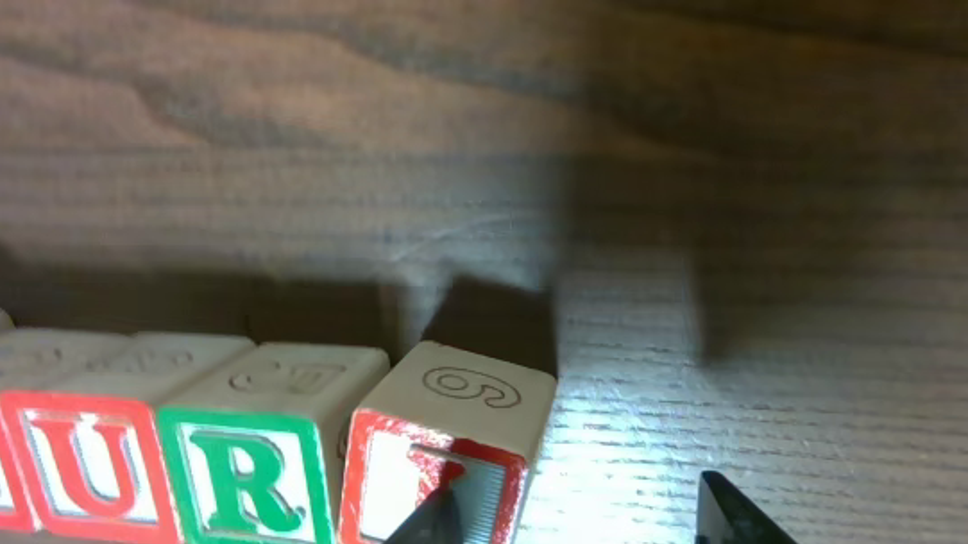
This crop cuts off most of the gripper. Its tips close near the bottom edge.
| required lateral move for the cube seen at (254, 426) | left |
| Image vertical correction to aim the jaws at the cube seen at (254, 426) | up |
